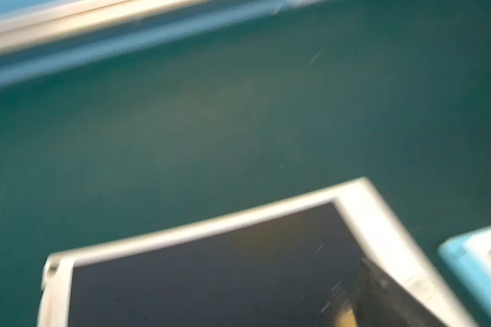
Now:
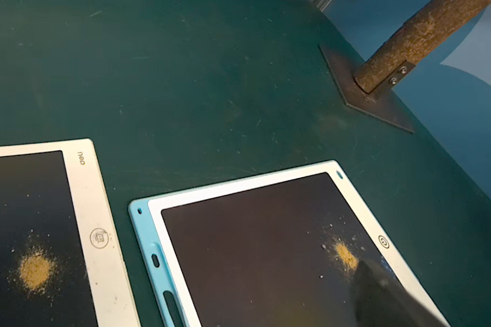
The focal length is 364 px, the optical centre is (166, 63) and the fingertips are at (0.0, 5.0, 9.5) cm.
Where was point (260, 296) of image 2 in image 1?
out of view
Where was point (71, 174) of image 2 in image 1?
[357, 221]
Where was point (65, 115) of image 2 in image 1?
[327, 161]
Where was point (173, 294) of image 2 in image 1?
out of view
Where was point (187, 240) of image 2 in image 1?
out of view
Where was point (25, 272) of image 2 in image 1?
out of view
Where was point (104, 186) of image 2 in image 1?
[403, 228]
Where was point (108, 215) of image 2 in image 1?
[420, 260]
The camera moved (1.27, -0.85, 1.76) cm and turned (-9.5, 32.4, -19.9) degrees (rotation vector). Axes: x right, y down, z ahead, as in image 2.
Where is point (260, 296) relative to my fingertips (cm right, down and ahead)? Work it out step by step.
In image 1: out of view, so can't triangulate
Depth by eye ≈ 27.6 cm
Right of the camera ≈ 7.2 cm
Down from the camera ≈ 16.4 cm
From the fingertips = (right, down, depth) − fingertips = (7.2, 16.4, 27.6) − (0.0, 5.0, 9.5) = (7.2, 11.4, 18.1) cm
Is that point where the fingertips would close? no
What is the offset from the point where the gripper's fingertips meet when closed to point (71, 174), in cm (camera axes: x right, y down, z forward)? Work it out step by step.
In image 1: (357, 221)
Lens distortion: small, but non-square pixels can throw off triangulation
Depth by eye ≈ 27.1 cm
Right of the camera ≈ -7.0 cm
Down from the camera ≈ 7.7 cm
From the fingertips = (right, down, depth) − fingertips = (-7.0, 7.7, 27.1) − (0.0, 5.0, 9.5) = (-7.0, 2.7, 17.6) cm
Is that point where the fingertips would close? no
